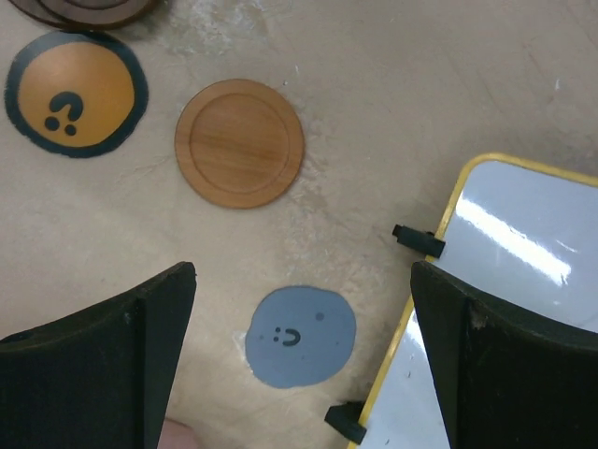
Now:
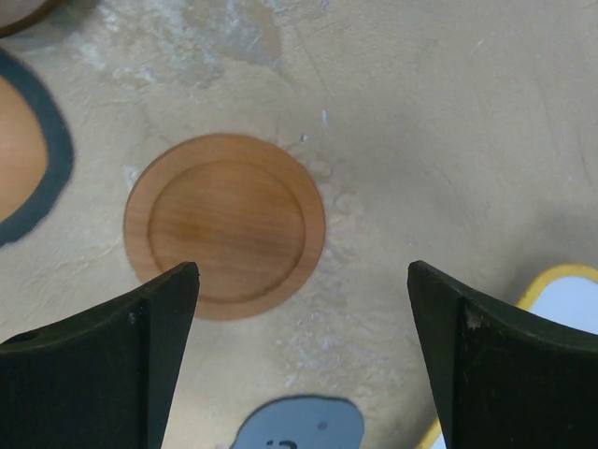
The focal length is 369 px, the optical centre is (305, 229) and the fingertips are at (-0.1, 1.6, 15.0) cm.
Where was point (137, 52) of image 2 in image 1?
[186, 37]
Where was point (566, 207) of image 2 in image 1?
[486, 128]
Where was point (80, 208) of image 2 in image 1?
[150, 130]
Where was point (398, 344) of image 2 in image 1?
[373, 243]
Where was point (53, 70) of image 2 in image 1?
[141, 49]
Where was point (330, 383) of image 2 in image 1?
[322, 277]
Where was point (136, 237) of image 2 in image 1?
[182, 144]
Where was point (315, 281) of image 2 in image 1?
[301, 185]
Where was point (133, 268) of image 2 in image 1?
[179, 170]
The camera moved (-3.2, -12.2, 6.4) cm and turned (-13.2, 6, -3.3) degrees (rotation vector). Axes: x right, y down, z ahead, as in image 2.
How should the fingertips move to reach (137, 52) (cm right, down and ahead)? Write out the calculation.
In image 1: (186, 37)
Lens distortion: small
Without the rotation = (186, 37) rotated by (13.2, -6, 3.3) degrees = (133, -111)
Parallax in y = -111 - 52 = -163 px
Pixels from centre = -111 - 229 = -340 px
Depth = (focal length * move down - pixels from centre * move ahead) / parallax = (369 * (-12.2) - (-340) * 6.4) / (-163) = (-4501.8 - (-2176)) / (-163) = -2325.8 / (-163) = 14.3 cm
Right of the camera ~ -6.6 cm
Down from the camera ~ -6.9 cm
Offset = (right, down, depth) - fingertips = (-6.6, -6.9, 14.3) - (-0.1, 1.6, 15.0) = (-6.5, -8.5, -0.7) cm
Between the fingers? no
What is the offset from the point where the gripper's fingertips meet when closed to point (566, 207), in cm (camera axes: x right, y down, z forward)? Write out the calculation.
In image 1: (486, 128)
Lens distortion: small
Without the rotation = (486, 128) rotated by (13.2, -6, 3.3) degrees = (462, 47)
Parallax in y = 47 - 207 = -160 px
Pixels from centre = 47 - 229 = -182 px
Depth = (focal length * move down - pixels from centre * move ahead) / parallax = (369 * (-12.2) - (-182) * 6.4) / (-160) = (-4501.8 - (-1164.8)) / (-160) = -3337 / (-160) = 20.9 cm
Right of the camera ~ 15.1 cm
Down from the camera ~ -1.3 cm
Offset = (right, down, depth) - fingertips = (15.1, -1.3, 20.9) - (-0.1, 1.6, 15.0) = (15.2, -2.9, 5.9) cm
Between the fingers? no
